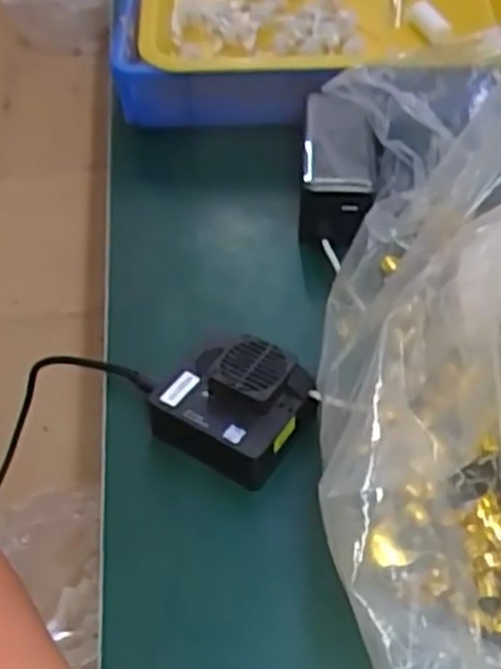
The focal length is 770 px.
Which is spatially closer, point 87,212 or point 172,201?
point 172,201

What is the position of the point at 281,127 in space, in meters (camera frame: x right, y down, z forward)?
(0.026, -0.174, 0.676)

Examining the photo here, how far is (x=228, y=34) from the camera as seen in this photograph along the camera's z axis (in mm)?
701

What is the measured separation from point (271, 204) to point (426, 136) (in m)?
0.141

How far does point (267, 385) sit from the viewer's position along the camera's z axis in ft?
1.413

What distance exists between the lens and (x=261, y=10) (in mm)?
714

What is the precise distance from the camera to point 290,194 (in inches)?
24.16

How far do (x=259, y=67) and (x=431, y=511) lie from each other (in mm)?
427

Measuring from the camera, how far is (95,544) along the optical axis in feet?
2.913

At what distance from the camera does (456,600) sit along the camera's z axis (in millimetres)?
367

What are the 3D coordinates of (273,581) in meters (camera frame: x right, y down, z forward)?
(0.013, 0.132, 0.403)

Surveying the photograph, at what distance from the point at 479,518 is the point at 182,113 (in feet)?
1.462

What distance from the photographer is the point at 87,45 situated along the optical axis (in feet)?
7.356

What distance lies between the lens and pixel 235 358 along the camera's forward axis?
0.446 meters

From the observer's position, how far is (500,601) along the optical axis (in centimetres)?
36.4

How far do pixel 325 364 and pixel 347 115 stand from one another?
255 mm

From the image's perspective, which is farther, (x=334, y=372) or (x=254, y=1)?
(x=254, y=1)

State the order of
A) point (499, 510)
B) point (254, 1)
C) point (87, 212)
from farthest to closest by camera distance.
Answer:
point (87, 212), point (254, 1), point (499, 510)

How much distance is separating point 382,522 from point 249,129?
0.407 metres

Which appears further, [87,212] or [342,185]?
[87,212]

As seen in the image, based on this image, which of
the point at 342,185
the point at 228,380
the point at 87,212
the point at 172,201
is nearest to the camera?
the point at 228,380

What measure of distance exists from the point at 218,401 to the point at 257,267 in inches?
6.22

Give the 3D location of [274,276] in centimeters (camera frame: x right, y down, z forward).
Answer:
(1.7, -4.1, 56.3)
